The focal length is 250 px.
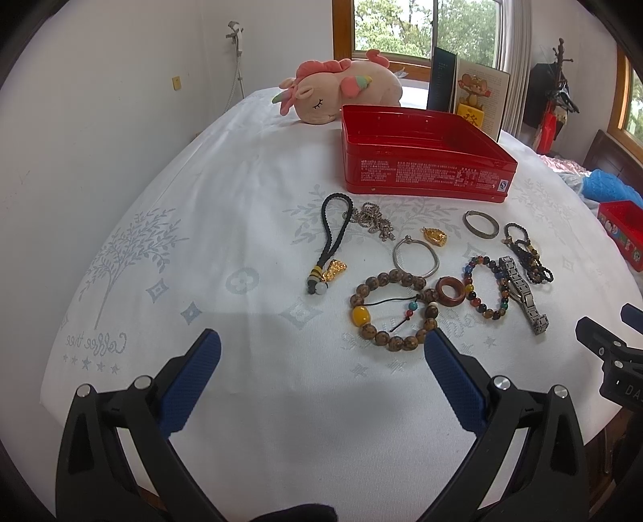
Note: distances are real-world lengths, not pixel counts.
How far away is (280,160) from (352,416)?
37.7cm

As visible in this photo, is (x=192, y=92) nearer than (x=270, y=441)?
No

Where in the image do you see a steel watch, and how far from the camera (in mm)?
(522, 294), 181 mm

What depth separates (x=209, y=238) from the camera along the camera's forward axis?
0.884 ft

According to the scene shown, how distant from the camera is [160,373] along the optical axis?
0.227 ft

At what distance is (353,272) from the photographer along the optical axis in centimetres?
22.3

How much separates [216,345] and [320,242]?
16.5cm

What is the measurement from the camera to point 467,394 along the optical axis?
6.6cm

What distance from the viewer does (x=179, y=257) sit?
254 mm

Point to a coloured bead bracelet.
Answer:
(488, 287)

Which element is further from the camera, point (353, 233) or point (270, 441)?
point (353, 233)

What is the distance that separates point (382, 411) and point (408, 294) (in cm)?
10.1

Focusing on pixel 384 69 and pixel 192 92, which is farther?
pixel 192 92

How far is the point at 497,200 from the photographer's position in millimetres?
287

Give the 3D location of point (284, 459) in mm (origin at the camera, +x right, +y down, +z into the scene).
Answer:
(-25, 127, 122)

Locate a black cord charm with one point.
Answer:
[332, 240]

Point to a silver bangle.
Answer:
(415, 257)

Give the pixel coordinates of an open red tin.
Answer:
(425, 160)

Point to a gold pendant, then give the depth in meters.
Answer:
[436, 236], 0.240 meters

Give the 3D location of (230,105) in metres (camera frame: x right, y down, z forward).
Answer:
(-0.701, -1.209, 1.509)

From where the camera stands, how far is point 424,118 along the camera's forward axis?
40.6cm

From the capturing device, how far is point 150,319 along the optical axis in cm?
19.9

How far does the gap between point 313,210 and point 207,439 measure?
25.4cm
